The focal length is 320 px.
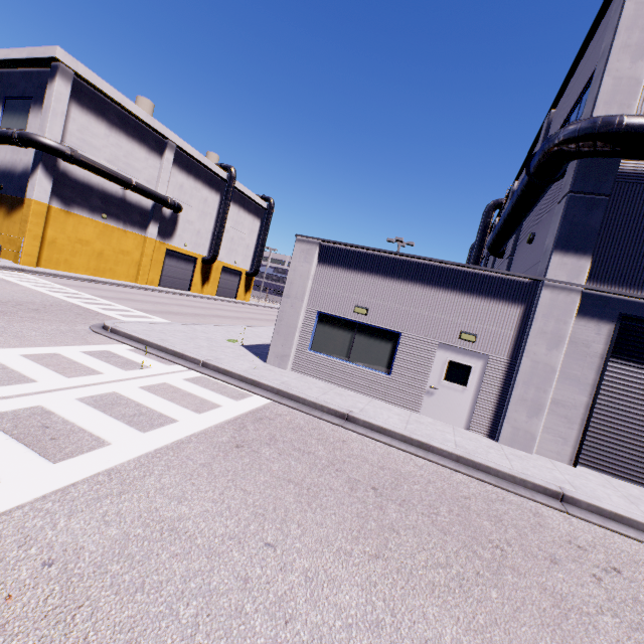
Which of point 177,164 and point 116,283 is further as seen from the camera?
point 177,164

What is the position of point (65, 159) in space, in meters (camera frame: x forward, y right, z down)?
(24.31, -19.34, -12.27)

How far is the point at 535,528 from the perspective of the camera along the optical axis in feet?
19.0

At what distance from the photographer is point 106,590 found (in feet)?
9.55

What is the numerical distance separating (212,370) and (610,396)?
11.6 metres

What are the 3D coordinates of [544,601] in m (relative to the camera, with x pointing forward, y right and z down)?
(4.10, 2.84, 3.56)

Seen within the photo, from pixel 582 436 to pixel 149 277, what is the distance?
37.8 m

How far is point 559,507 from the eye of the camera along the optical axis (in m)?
6.70

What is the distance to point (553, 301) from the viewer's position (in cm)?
909

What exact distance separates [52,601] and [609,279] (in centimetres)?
1240

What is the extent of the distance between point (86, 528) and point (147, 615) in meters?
1.29

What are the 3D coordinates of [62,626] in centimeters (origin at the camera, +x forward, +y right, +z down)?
(256, -206, 242)

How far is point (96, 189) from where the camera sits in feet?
91.9

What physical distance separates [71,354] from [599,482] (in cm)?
1423

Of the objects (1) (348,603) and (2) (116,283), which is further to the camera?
(2) (116,283)

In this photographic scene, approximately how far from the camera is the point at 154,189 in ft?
109

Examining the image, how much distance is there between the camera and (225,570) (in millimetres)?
3414

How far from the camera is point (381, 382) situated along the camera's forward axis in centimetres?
1087

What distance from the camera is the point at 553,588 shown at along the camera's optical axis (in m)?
4.38

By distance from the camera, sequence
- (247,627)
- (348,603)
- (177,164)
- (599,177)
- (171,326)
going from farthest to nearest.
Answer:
(177,164) > (171,326) > (599,177) > (348,603) > (247,627)

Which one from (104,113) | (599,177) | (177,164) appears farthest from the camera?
(177,164)

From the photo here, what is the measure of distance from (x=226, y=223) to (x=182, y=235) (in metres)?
7.99

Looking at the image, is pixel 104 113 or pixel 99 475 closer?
pixel 99 475
